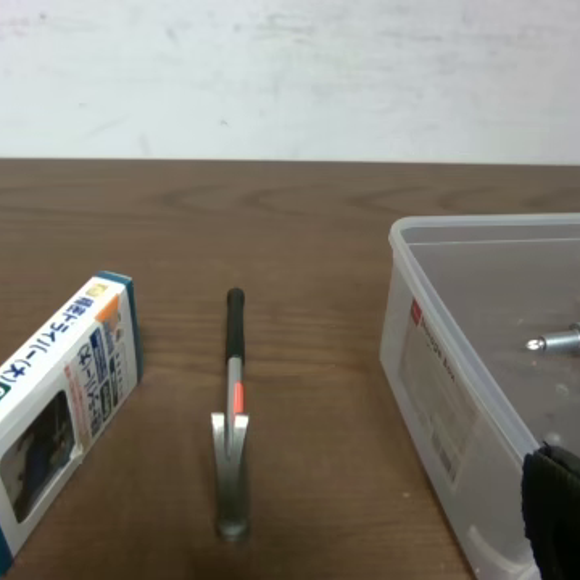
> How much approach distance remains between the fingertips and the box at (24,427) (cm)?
10.0 centimetres
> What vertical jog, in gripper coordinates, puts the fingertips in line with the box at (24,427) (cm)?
Down: 7.5 centimetres
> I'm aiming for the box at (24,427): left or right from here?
Left
